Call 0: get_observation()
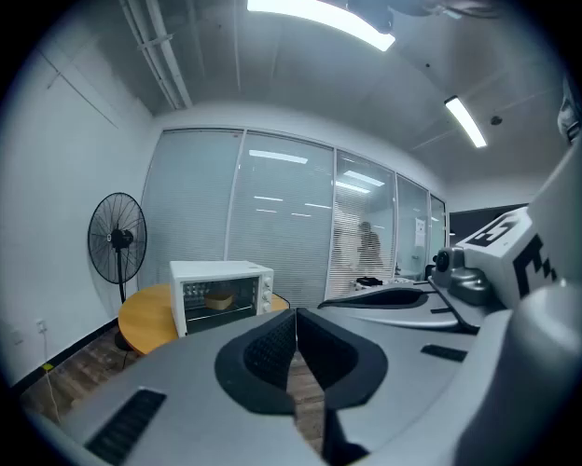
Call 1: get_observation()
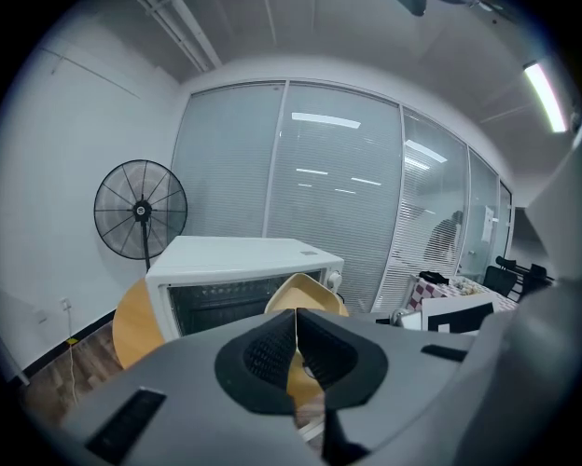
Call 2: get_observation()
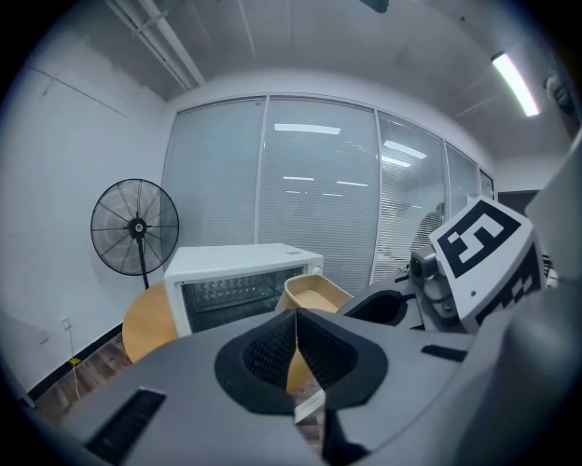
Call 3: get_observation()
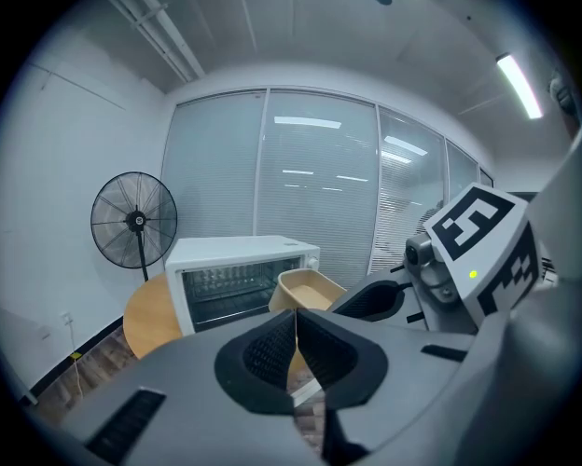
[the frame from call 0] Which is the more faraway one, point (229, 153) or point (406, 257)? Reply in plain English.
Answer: The farther one is point (406, 257).
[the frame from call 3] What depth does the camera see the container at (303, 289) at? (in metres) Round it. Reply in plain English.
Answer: Roughly 0.3 m from the viewpoint.
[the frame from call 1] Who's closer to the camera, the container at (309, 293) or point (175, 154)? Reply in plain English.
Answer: That's the container at (309, 293).
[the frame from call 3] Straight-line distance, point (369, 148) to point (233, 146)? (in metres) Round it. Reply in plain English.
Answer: Roughly 1.2 m in a straight line.
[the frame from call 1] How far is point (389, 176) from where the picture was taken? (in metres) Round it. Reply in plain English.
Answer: Estimated at 1.0 m.
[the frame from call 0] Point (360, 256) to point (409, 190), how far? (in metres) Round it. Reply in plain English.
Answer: The distance is about 1.5 m.
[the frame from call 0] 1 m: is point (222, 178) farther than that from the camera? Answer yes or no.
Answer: yes
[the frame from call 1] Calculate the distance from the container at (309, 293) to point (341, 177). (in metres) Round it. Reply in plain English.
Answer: Somewhere around 1.0 m.
